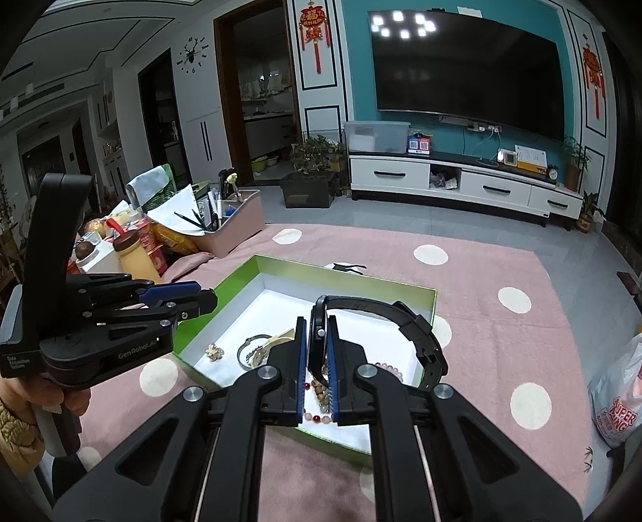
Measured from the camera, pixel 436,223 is 149.9 centimeters away.
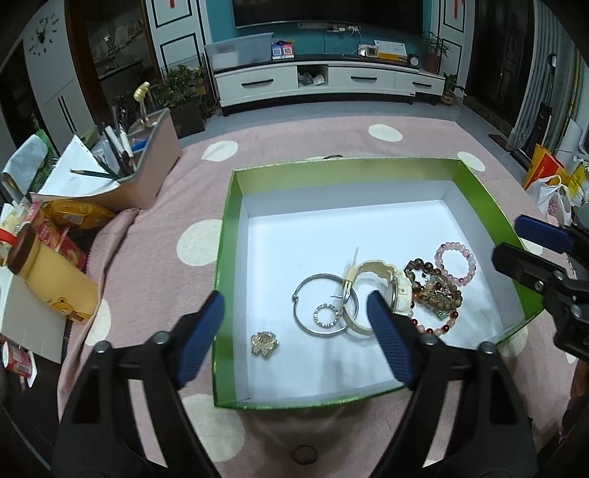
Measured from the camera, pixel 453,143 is 38.0 centimeters away.
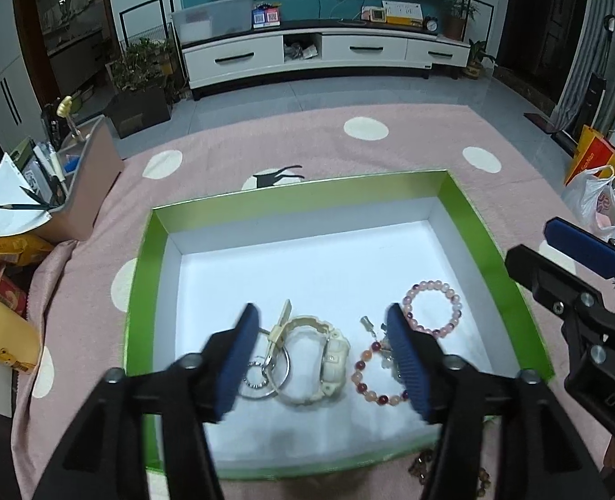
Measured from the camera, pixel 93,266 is 26.7 centimeters away.
